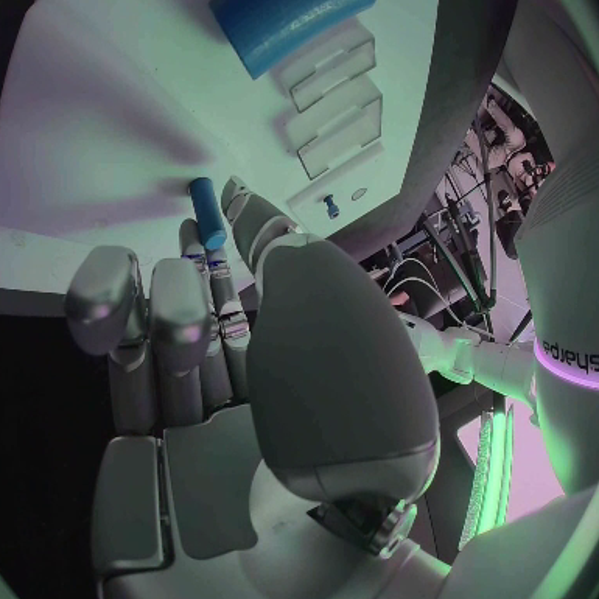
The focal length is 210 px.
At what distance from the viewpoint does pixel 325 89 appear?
9.6 centimetres

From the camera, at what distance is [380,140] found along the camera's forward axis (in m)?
0.175

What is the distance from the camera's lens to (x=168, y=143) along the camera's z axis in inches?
3.51

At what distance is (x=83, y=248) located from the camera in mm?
106

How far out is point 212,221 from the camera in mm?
110

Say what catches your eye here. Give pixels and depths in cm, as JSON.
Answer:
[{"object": "small blue peg", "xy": [206, 212], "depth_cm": 11.1}]

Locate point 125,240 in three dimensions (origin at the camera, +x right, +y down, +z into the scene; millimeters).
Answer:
(-141, -37, 129)

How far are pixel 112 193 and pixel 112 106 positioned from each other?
0.172 feet

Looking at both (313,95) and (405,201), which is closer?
(313,95)

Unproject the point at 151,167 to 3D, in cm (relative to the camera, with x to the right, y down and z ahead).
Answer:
(-8.8, -6.3, 9.5)

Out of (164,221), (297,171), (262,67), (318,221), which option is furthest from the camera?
(318,221)

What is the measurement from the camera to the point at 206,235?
0.356ft

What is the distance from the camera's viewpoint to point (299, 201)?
0.207m

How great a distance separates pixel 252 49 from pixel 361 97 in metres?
0.084

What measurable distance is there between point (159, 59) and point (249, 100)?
0.172ft

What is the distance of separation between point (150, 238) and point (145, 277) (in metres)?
0.066

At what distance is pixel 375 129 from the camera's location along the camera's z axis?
132mm

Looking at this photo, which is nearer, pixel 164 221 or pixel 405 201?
pixel 164 221
